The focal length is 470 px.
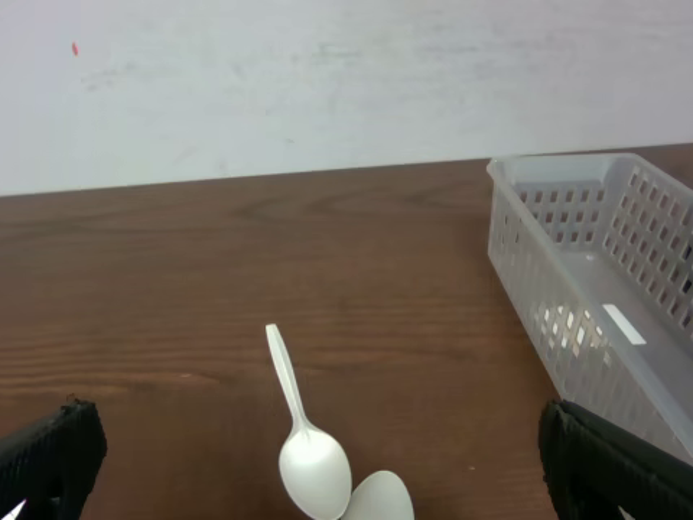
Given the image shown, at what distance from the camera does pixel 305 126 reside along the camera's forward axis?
577mm

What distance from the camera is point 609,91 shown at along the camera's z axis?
0.612m

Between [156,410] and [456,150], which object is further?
[456,150]

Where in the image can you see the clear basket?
(631, 295)

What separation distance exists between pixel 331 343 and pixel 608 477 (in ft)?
0.920

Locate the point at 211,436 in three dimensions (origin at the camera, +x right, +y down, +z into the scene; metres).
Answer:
(-0.083, 0.108, 0.280)

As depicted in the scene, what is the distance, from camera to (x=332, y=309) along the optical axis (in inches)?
15.02

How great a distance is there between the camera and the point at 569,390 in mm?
280

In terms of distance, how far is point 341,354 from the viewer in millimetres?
340

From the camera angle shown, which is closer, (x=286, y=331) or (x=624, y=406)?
(x=624, y=406)

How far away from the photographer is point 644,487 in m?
0.069

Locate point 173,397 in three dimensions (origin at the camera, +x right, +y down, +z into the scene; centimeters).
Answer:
(-11.5, 9.2, 30.5)

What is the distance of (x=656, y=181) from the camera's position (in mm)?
371

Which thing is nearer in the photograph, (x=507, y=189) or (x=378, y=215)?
(x=507, y=189)

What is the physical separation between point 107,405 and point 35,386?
0.199ft

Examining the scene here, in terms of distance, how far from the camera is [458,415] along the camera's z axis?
0.974ft

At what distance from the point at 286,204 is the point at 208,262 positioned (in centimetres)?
13.4

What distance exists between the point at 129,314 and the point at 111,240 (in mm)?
136
